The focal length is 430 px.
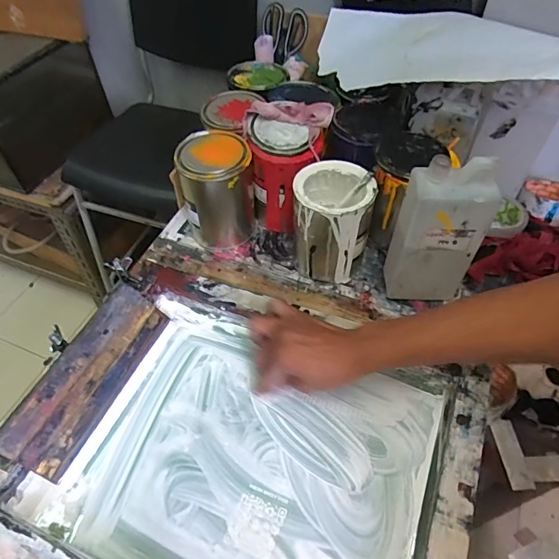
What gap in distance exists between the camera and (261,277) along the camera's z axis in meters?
0.65

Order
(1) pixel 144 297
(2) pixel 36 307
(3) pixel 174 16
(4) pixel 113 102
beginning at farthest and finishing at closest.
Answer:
(2) pixel 36 307 → (4) pixel 113 102 → (3) pixel 174 16 → (1) pixel 144 297

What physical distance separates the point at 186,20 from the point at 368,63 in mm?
515

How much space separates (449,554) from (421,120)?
0.52 metres

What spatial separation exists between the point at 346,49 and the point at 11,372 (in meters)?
1.35

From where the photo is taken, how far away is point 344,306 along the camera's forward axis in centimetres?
62.1

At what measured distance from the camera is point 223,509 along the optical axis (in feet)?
1.44

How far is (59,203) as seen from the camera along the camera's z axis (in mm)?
1119

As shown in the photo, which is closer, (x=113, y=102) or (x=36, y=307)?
(x=113, y=102)

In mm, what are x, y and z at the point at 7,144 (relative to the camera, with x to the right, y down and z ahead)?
(-644, -320, 1017)

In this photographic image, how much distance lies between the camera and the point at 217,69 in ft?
3.44

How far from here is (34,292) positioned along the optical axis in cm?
155.5

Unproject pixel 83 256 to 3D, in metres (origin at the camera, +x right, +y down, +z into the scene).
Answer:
(-0.577, -0.067, 1.265)

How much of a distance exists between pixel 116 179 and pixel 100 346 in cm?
54.0

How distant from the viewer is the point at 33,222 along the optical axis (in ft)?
4.61

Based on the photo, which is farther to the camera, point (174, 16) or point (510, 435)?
point (174, 16)

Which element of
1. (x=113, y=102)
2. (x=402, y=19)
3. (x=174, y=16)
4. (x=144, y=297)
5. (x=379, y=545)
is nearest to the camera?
(x=379, y=545)

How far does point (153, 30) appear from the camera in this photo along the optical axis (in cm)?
97.9

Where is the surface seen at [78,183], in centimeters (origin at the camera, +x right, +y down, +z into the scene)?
(-44.8, -21.4, 96.0)

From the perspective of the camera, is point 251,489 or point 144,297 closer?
point 251,489

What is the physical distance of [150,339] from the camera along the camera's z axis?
0.55 metres

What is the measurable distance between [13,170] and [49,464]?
87.7 centimetres

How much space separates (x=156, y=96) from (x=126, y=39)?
0.19m
